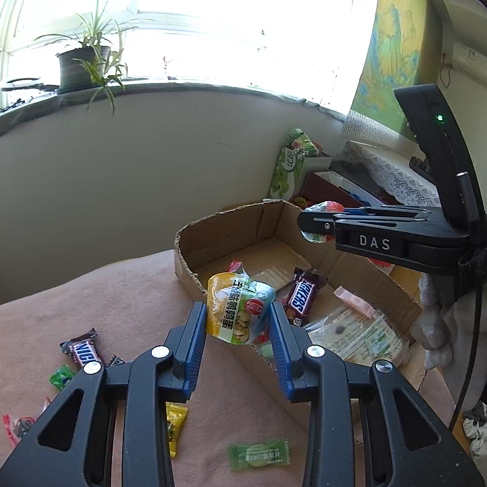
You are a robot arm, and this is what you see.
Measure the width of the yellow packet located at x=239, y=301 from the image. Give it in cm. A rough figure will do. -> Approx. 3 cm
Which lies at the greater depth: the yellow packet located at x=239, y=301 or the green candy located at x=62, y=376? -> The green candy
